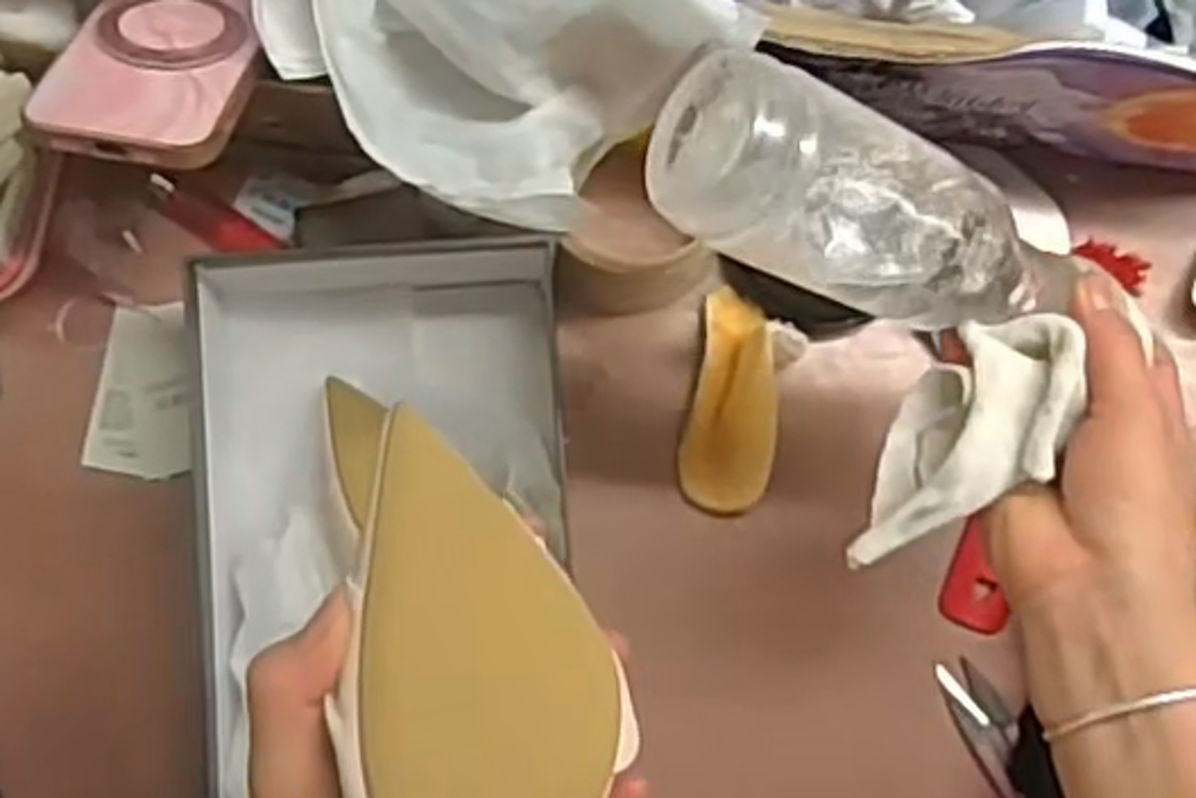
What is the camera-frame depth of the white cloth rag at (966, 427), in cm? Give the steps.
Opposite edges: (1076, 323), (851, 568)
Physical size across the line of sight ~ 11.3 cm
Size in the image = sqrt((1076 - 851)**2 + (568 - 323)**2) = 333 px
Focal length ~ 1350 px
Depth = focal length * physical size / size in the image = 1350 * 11.3 / 333 = 45.8 cm
